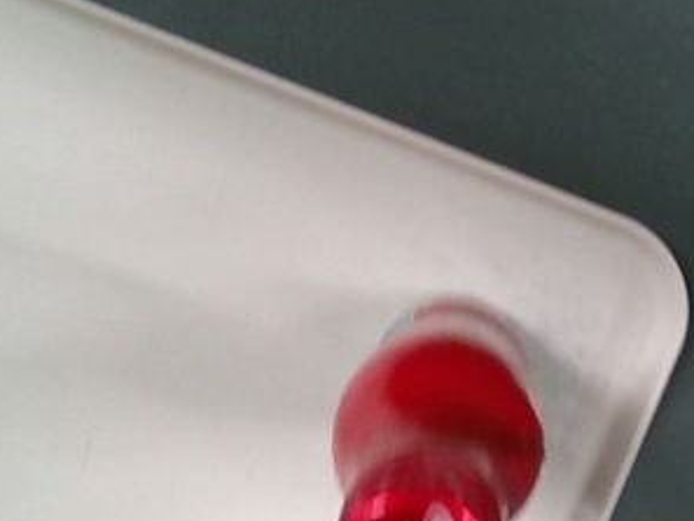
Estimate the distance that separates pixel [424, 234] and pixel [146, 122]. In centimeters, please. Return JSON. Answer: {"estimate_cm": 10.3}
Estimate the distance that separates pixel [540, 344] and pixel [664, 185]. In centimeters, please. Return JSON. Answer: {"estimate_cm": 7.1}
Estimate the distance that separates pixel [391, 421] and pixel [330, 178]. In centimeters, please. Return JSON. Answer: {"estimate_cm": 12.6}
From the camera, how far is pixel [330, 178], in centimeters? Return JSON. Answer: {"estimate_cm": 31.6}
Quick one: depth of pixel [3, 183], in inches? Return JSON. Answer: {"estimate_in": 12.9}
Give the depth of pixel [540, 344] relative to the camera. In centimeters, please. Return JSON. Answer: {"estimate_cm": 31.1}
